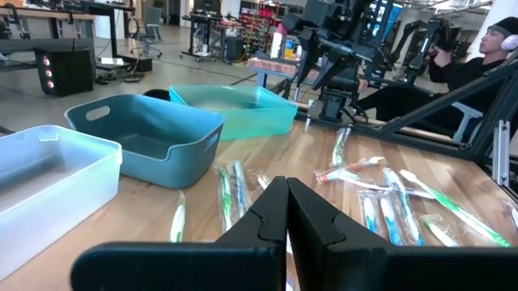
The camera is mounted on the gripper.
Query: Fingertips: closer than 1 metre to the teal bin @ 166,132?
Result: Yes
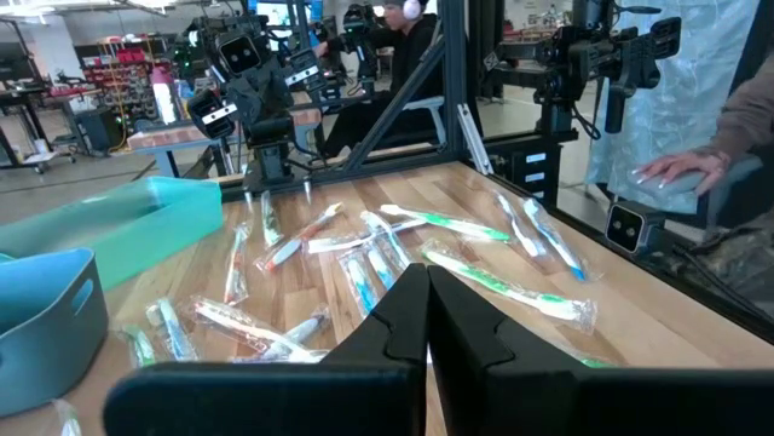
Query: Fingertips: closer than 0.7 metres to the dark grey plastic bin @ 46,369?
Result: Yes
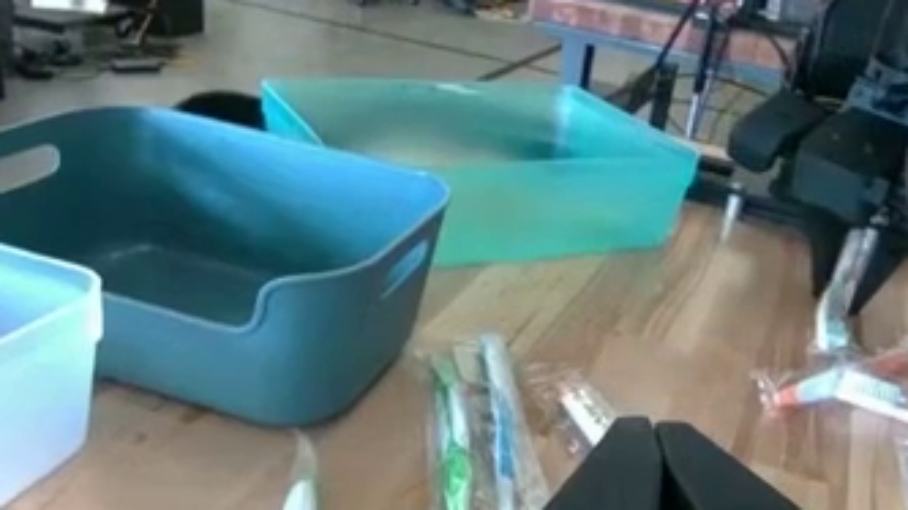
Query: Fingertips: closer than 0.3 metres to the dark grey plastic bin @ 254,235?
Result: No
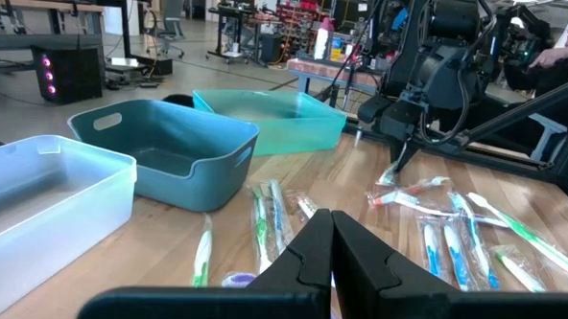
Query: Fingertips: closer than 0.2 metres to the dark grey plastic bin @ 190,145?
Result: No
